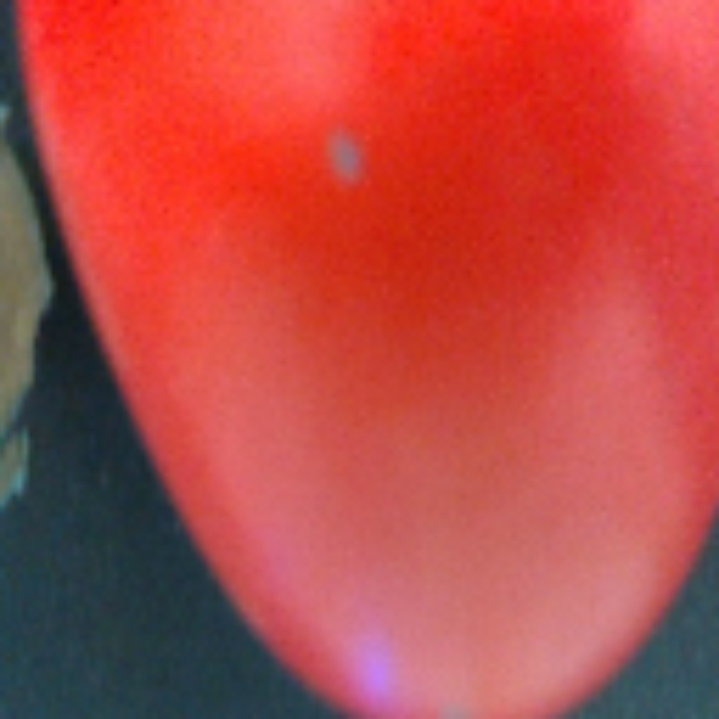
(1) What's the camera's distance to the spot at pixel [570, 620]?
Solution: ~44mm
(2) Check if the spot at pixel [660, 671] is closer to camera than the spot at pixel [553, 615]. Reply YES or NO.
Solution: NO
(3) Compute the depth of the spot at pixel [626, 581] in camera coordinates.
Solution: ~43mm
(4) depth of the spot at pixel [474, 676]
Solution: ~46mm
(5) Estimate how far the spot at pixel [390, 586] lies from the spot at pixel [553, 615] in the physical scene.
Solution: ~11mm
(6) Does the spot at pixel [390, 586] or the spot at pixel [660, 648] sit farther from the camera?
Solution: the spot at pixel [660, 648]
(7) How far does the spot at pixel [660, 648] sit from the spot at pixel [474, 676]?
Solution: ~81mm
